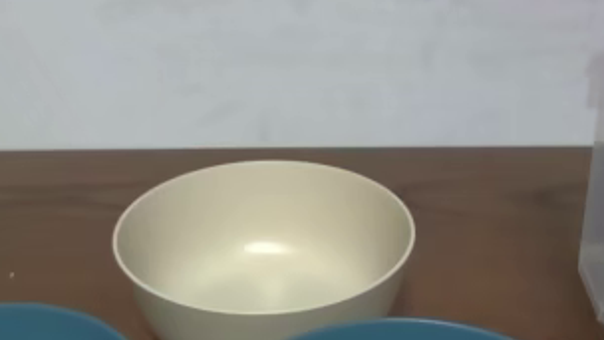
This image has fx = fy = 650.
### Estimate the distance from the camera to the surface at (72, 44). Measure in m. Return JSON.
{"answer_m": 0.580}

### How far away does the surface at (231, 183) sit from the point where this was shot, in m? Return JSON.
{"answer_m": 0.438}

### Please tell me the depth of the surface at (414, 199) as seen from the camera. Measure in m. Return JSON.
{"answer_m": 0.533}

